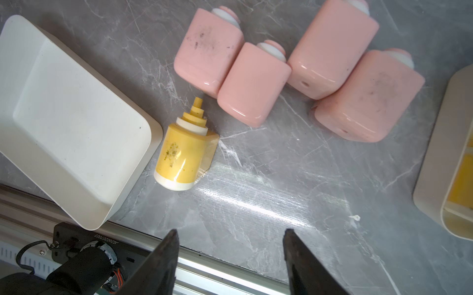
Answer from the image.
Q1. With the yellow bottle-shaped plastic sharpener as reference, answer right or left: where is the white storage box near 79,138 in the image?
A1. left

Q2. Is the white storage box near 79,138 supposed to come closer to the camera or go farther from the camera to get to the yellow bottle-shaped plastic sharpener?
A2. closer

